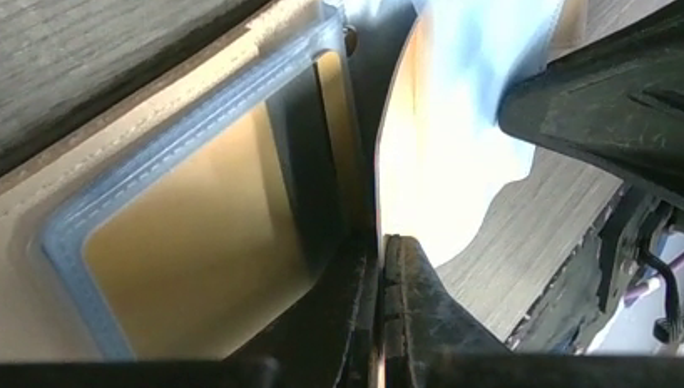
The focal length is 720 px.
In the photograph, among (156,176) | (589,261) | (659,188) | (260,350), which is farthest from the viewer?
(589,261)

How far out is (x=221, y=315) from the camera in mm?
136

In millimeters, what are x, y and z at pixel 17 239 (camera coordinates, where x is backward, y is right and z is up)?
(-98, -42, -6)

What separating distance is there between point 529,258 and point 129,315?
0.659 feet

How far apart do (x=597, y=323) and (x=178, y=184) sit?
1.149 feet

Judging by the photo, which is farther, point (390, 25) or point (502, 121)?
point (502, 121)

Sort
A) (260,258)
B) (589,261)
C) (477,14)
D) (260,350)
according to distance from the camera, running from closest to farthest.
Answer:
(260,350), (260,258), (477,14), (589,261)

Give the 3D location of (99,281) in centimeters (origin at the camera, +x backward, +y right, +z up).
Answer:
(-11.0, -3.6, -1.3)

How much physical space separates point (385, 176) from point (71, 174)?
74 millimetres

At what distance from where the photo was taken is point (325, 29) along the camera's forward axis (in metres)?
0.13

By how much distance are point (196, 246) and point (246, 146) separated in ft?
0.06

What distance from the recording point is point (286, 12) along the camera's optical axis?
0.12m

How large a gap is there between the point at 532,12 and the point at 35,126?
4.99 inches

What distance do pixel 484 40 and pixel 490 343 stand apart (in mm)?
105

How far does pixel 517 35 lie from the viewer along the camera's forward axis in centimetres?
18.1

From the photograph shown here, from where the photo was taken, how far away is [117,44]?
0.336 ft

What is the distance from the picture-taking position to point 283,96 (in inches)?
5.05

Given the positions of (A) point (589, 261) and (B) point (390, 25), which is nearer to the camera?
(B) point (390, 25)

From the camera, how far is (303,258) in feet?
0.49

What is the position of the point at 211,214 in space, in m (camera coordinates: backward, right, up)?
(-0.124, -0.022, -0.003)

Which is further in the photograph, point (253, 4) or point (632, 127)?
point (632, 127)

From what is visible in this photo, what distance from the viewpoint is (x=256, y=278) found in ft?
0.46

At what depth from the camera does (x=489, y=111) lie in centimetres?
19.0
